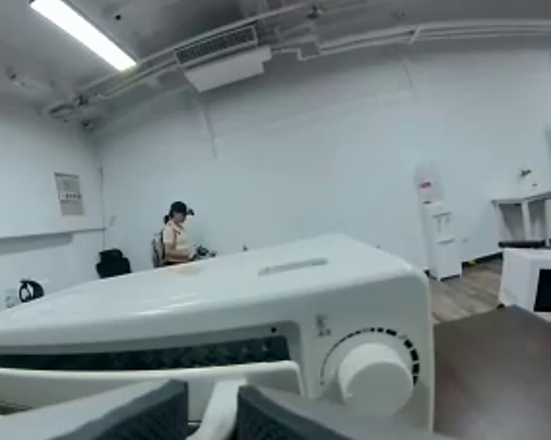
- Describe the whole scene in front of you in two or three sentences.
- A white appliance with a rounded body and a dial fills the foreground, with your dark gripper fingers at its front handle. Behind it is a room with plain white walls, where someone in a dark cap is by the far wall. Pipes and a lit tube light run along the grey ceiling.
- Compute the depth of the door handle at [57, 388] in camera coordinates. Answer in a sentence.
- The camera is separated from the door handle at [57, 388] by 0.12 m.
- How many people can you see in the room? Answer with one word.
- One
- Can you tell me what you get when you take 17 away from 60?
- Taking 17 away from 60 leaves 43.
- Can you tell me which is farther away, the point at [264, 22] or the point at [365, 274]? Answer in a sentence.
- Looking at the point at [264, 22] and the point at [365, 274], the one further back is the point at [264, 22].
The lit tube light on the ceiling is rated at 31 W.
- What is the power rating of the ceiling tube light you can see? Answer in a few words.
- It is 31 W.
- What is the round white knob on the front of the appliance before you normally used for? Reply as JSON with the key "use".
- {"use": "turning to adjust a setting"}
